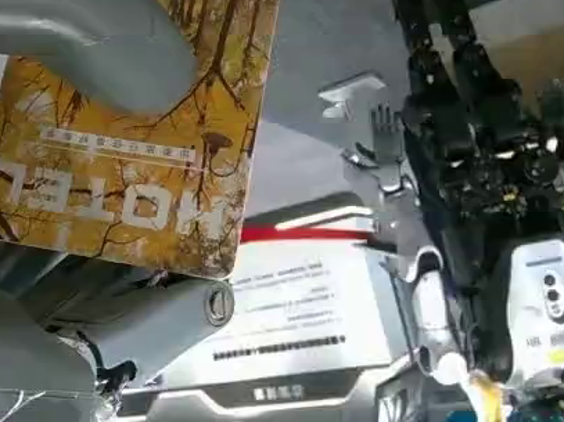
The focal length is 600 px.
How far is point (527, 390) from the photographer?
188.3cm

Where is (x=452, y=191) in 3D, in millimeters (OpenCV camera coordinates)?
(505, -63, 1934)

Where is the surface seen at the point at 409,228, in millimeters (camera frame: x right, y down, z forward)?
(367, 50, 1881)

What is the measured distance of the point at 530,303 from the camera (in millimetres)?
1822

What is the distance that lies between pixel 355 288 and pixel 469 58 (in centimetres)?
596.5

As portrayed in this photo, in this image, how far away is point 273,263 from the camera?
8084mm

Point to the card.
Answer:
[180, 176]

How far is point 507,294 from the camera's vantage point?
1.833m

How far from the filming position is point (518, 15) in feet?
9.130

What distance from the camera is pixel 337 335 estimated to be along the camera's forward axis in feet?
25.821

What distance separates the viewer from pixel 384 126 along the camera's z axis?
1951 millimetres

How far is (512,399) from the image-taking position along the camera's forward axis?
1.908m
